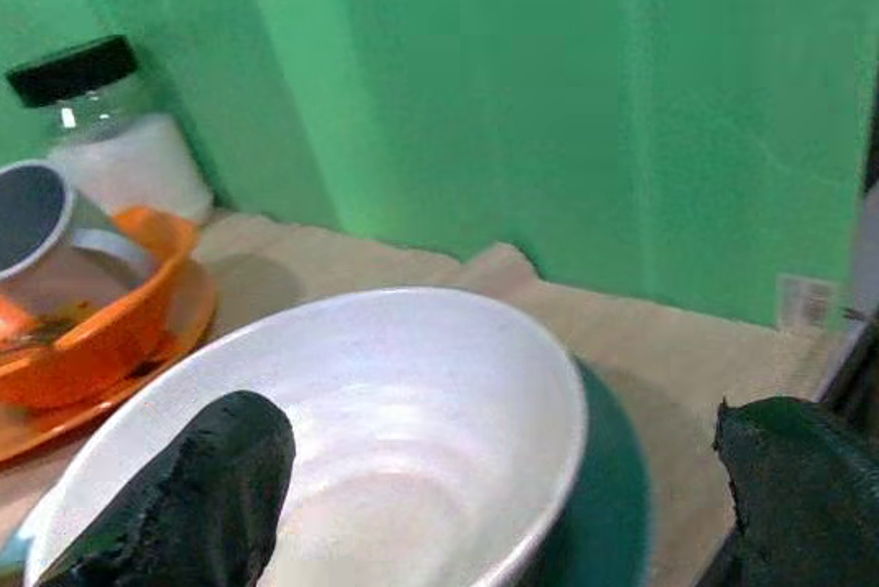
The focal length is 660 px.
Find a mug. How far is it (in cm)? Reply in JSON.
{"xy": [20, 229], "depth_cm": 36.5}
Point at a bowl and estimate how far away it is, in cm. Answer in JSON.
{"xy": [432, 402], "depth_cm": 22.7}
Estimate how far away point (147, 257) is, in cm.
35.4
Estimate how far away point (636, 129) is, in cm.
24.1
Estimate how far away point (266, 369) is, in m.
0.231
